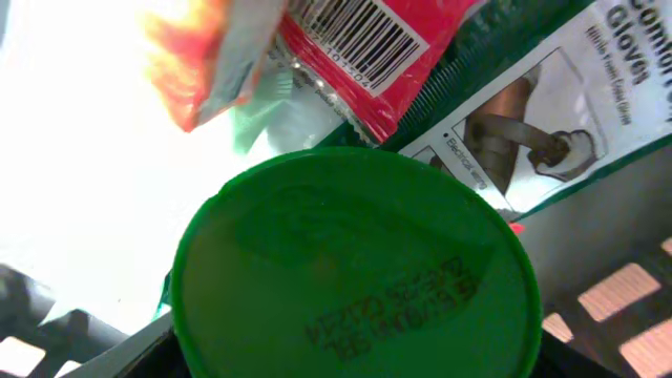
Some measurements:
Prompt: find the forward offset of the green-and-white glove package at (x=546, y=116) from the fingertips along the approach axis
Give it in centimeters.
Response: 4.0 centimeters

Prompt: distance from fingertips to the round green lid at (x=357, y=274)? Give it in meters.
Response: 0.034 meters

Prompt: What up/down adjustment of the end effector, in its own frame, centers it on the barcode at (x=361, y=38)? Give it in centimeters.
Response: 6.9 centimeters up

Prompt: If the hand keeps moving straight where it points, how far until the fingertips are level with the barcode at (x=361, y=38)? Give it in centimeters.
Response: 2.5 centimeters

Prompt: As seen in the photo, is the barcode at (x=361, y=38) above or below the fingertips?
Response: above

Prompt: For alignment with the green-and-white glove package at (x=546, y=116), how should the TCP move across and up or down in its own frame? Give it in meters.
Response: 0.069 meters to the right / 0.045 meters up

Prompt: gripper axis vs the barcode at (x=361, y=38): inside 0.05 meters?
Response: no

